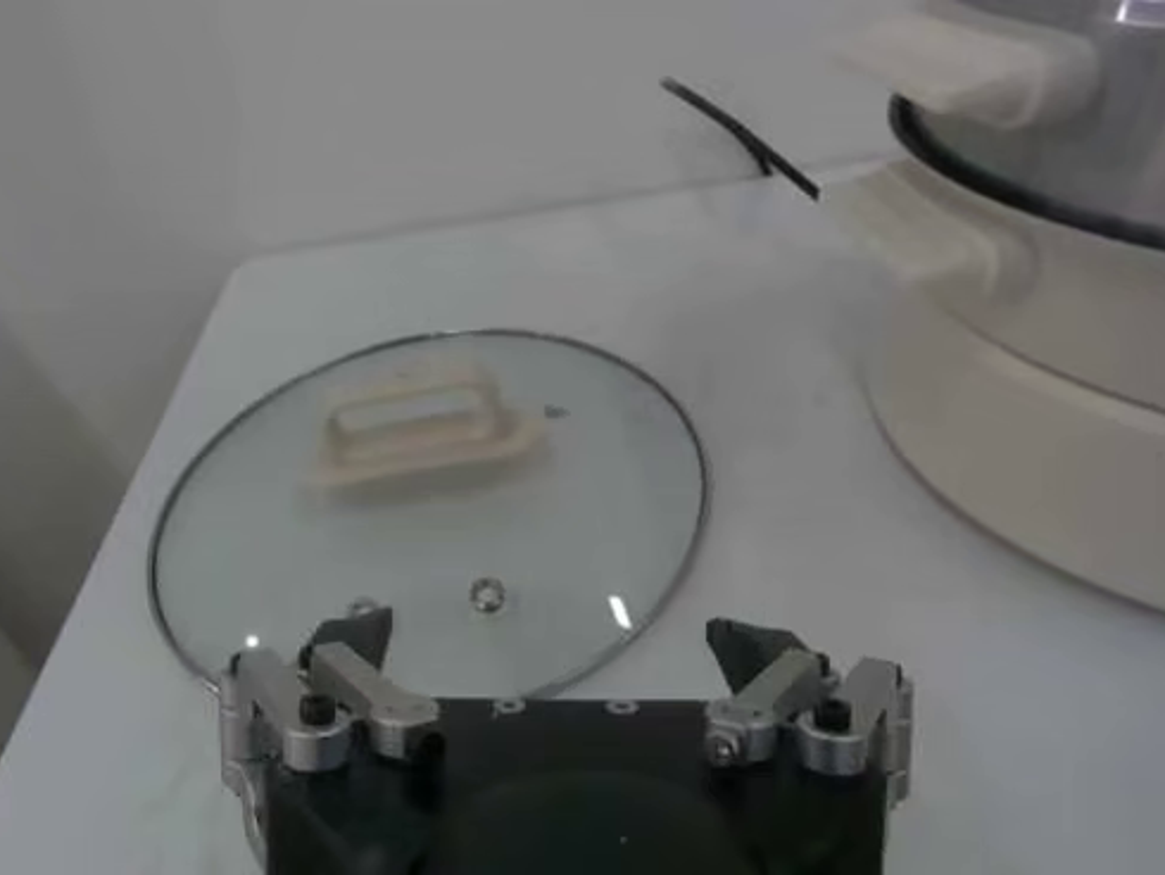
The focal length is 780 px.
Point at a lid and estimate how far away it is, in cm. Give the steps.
Location: (462, 481)
Endpoints: (173, 495), (702, 525)
Apparent span = sqrt((702 - 173)^2 + (525 - 495)^2) = 530 px
Physical span: about 27.6 cm
Depth = focal length * physical span / apparent span = 780 * 27.6 / 530 = 40.6 cm
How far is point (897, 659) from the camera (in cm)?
29.6
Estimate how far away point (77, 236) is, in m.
0.624
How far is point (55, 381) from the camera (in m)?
0.701
